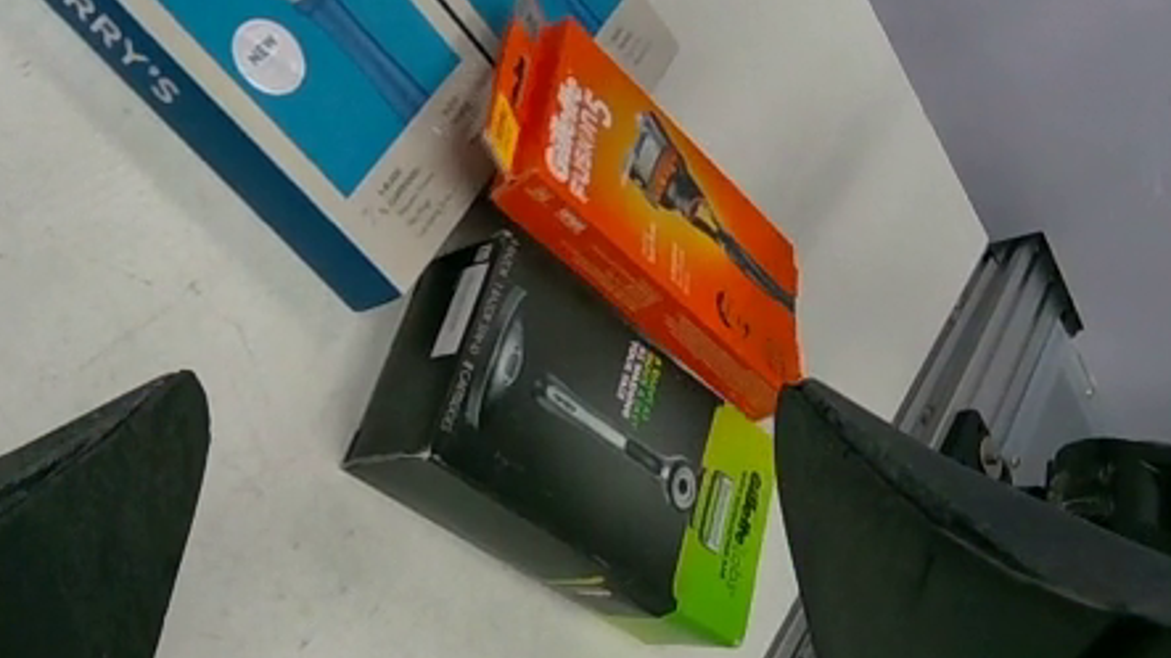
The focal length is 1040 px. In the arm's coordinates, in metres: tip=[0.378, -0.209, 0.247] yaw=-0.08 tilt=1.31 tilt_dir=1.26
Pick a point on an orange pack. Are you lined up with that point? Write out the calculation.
Orange pack: at (606, 183)
Where the gripper would land, going straight down: (27, 521)
Error right in the picture ≈ 0.174 m
Error up in the picture ≈ 0.139 m
Picture right, in the arm's axes = (cos(yaw), sin(yaw)) = (cos(-0.08), sin(-0.08)) = (0.997, -0.080)
Picture up, in the arm's axes = (-sin(yaw), cos(yaw)) = (0.080, 0.997)
Move = error right · picture right + error up · picture up = 0.174 · (0.997, -0.080) + 0.139 · (0.080, 0.997) = (0.185, 0.125) m
Target = tip + move = (0.378, -0.209) + (0.185, 0.125) = (0.563, -0.084) m
Distance to move = √(0.185² + 0.125²) = 0.223 m
Lined up (within 0.02 m)? 0.223 ≥ 0.02, so no
